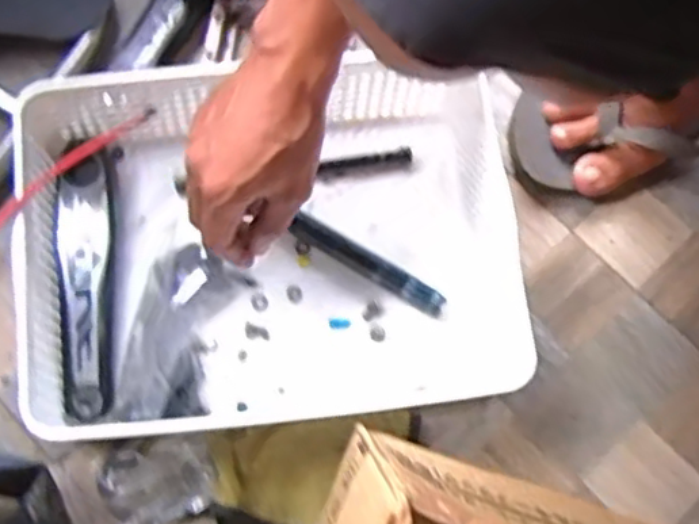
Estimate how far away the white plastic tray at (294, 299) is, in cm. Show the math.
Edge pixels: (11, 243), (517, 243)
Actual size ≈ 35.7 cm
Apparent size = 517 - 11 = 506 px
Focal length ≈ 820 px
Distance from the camera = focal length · actual size / apparent size = 820 · 35.7 / 506 = 57.9 cm
